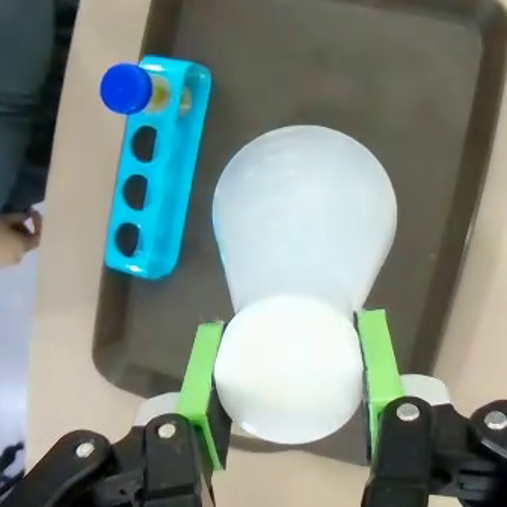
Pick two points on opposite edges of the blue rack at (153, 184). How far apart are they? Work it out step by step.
Actual size ≈ 17.3 cm
Opposite edges: (120, 272), (161, 56)
Apparent size = sqrt((161 - 120)^2 + (272 - 56)^2) = 220 px
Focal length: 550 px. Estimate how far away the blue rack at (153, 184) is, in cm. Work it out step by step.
Depth = focal length * actual size / apparent size = 550 * 17.3 / 220 = 43.2 cm
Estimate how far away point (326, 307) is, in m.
0.127
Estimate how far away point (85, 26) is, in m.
0.485
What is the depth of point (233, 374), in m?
0.124
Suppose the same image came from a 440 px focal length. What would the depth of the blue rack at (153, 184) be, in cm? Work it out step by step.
Depth = focal length * actual size / apparent size = 440 * 17.3 / 220 = 34.6 cm
